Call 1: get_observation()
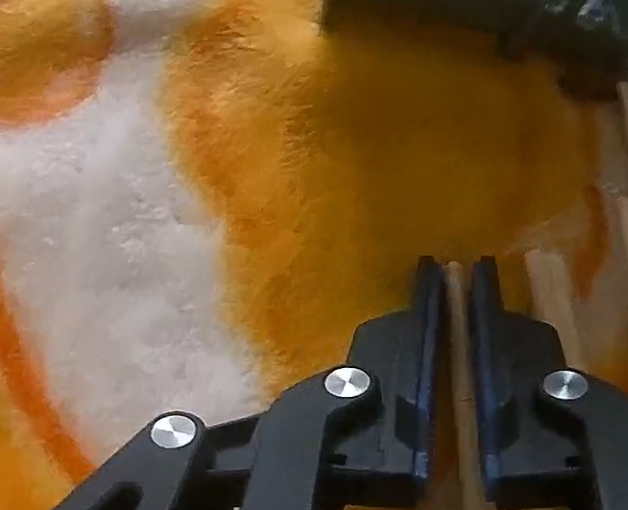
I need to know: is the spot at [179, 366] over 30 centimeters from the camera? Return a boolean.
False
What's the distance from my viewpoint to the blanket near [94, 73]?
Estimated at 13.3 centimeters.
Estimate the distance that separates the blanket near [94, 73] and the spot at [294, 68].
I'd say 5.4 centimeters.
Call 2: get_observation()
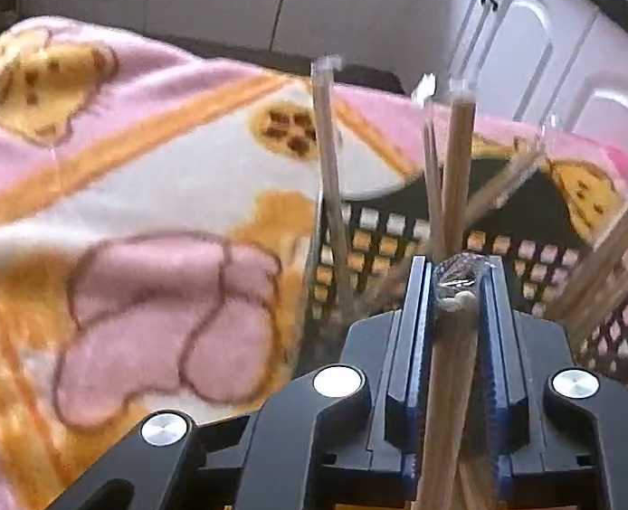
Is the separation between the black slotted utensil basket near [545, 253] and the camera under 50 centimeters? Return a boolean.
True
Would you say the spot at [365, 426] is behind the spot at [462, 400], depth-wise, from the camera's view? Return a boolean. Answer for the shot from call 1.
False
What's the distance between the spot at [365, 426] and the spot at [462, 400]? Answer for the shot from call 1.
About 4.6 centimeters, straight-line.
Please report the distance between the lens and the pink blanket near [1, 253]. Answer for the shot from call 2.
Roughly 33.8 centimeters from the viewpoint.
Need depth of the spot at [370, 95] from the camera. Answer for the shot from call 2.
Roughly 61.5 centimeters.
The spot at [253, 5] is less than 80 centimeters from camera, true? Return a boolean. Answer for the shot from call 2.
False
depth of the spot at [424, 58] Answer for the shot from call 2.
That's 153.4 centimeters.
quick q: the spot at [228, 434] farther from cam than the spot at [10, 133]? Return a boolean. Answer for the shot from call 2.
False
